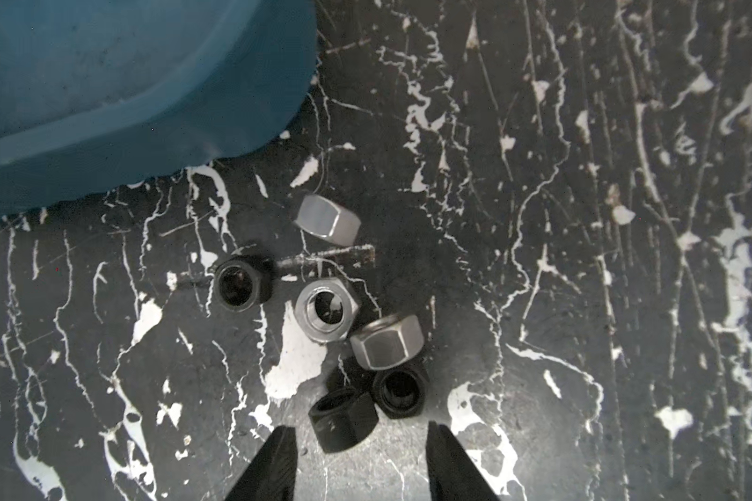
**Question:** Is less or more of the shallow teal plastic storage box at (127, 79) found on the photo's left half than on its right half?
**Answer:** More

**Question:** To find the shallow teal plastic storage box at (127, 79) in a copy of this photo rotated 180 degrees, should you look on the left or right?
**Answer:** Right

